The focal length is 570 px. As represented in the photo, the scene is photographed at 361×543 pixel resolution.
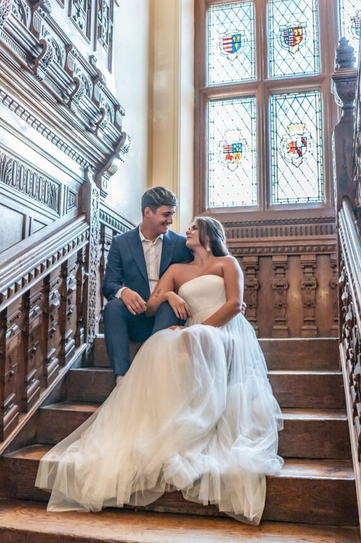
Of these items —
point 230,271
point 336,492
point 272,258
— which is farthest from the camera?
point 272,258

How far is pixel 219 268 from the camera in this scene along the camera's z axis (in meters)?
3.12

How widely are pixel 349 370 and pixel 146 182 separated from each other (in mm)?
2967

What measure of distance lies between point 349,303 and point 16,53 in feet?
6.28

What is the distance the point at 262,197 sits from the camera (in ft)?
16.8

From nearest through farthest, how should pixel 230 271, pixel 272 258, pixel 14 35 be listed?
pixel 14 35, pixel 230 271, pixel 272 258

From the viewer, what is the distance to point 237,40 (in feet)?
18.1

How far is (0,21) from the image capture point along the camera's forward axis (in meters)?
2.40

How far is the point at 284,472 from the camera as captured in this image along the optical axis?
2.22 m

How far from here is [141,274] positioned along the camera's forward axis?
3.30 metres

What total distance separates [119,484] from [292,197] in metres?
3.52

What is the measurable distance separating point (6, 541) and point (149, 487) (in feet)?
1.78

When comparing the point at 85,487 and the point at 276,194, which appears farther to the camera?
the point at 276,194

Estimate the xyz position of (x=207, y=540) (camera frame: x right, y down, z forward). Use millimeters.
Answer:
(89, 898, 1916)

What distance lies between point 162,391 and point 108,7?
114 inches

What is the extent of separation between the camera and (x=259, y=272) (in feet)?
15.9

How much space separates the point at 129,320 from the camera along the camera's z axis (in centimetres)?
311

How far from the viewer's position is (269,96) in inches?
210

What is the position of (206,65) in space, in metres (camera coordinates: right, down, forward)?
(0.25, -2.03, 5.54)

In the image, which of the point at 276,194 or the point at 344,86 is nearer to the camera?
the point at 344,86

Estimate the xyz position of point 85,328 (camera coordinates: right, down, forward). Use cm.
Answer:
(-58, 35, 348)

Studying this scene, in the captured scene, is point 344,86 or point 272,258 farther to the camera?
point 272,258

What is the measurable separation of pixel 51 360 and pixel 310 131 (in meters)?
3.32
